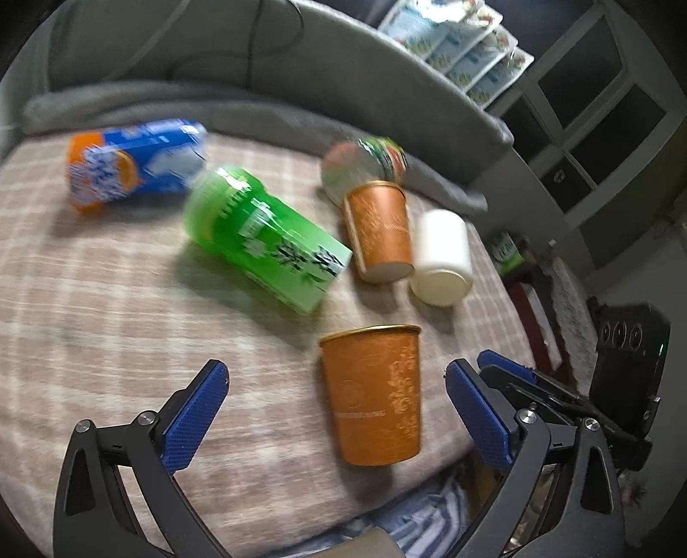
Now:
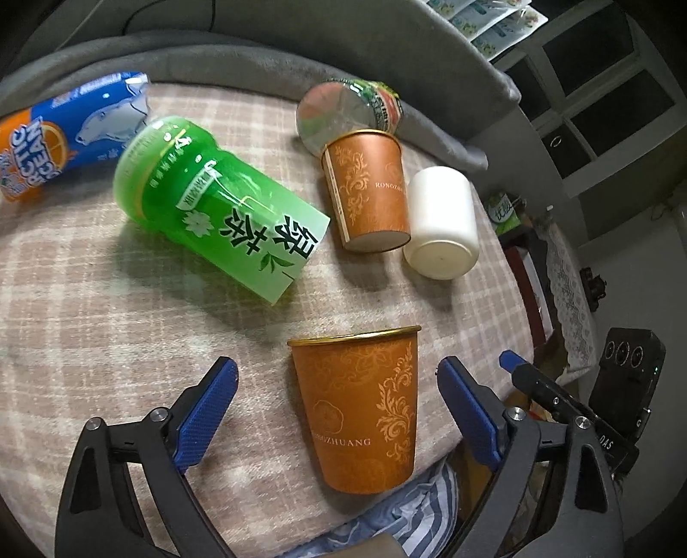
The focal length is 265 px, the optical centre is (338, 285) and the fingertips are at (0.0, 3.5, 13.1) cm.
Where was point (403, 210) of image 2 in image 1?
[408, 247]
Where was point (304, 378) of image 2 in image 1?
[331, 366]
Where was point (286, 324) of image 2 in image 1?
[315, 334]
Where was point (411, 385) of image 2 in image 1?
[415, 370]
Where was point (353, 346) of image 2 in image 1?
[370, 336]
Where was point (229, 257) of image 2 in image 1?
[276, 274]
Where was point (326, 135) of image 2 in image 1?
[345, 186]
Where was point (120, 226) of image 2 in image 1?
[179, 247]
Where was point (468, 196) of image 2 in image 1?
[464, 234]
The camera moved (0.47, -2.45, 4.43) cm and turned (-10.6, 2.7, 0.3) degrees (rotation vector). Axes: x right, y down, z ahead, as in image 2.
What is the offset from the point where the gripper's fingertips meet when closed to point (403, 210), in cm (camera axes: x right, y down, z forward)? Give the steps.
Same point in image 1: (408, 247)
Lens distortion: too large to triangulate
Estimated depth: about 18.6 cm
Right of the camera: about 4.8 cm
Down from the camera: about -5.5 cm
From the fingertips = (right, down, depth) - fingertips = (4.8, -5.5, 18.6) - (0.0, 3.5, 13.1) = (4.8, -9.0, 5.5) cm
Would closing now pinch that exact spot? no
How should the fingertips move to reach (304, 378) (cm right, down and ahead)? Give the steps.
Same point in image 1: (331, 366)
Lens distortion: small
With the camera's turn undone = (331, 366) rotated by (10.6, -2.7, -0.3) degrees = (319, 315)
Shift in y = 315 - 378 = -63 px
Pixels from centre = 315 - 285 = 30 px
Depth = (focal length * move down - pixels from centre * move ahead) / shift = (265 * (-2.45) - 30 * 4.43) / (-63) = (-649.25 - 132.9) / (-63) = -782.15 / (-63) = 12.4 cm
Right of the camera: about -1.7 cm
Down from the camera: about 4.6 cm
From the fingertips = (right, down, depth) - fingertips = (-1.7, 4.6, 12.4) - (0.0, 3.5, 13.1) = (-1.7, 1.1, -0.7) cm
Would closing now pinch that exact spot? yes
